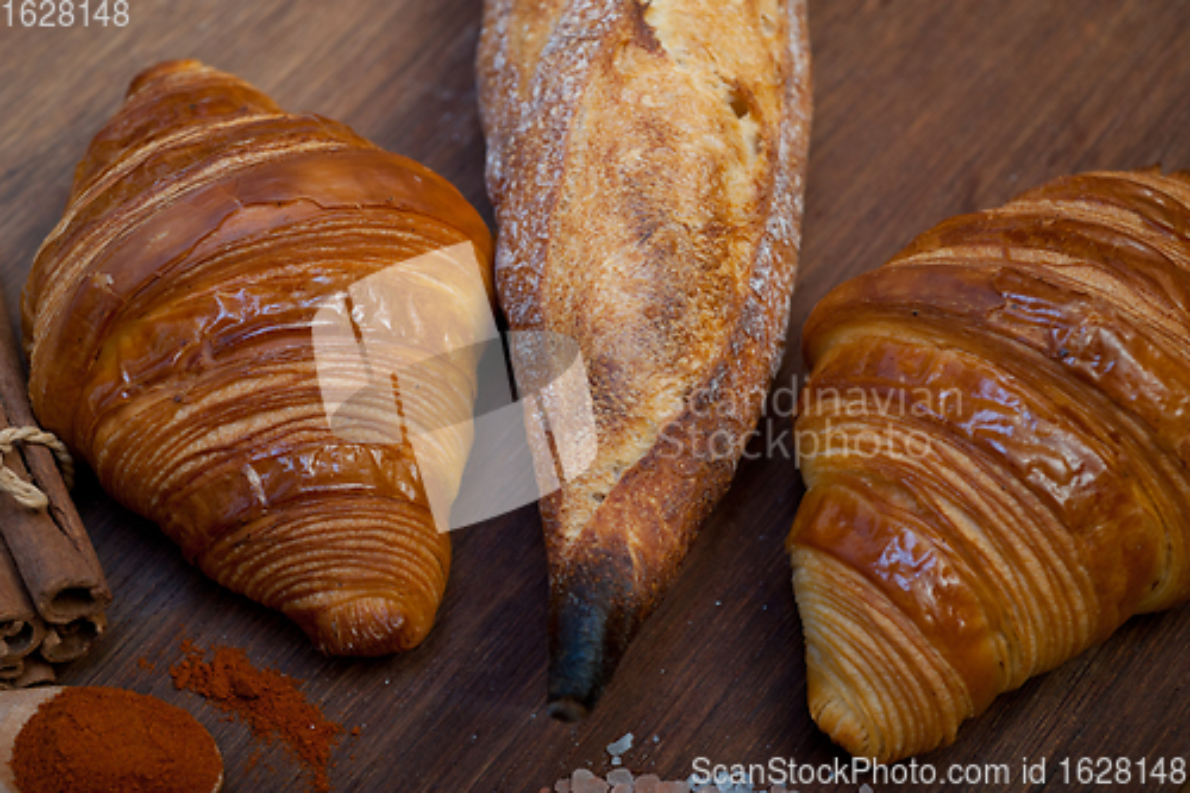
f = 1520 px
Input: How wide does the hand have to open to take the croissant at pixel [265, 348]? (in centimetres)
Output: 10.4 centimetres
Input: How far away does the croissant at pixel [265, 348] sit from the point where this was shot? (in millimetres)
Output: 333 millimetres
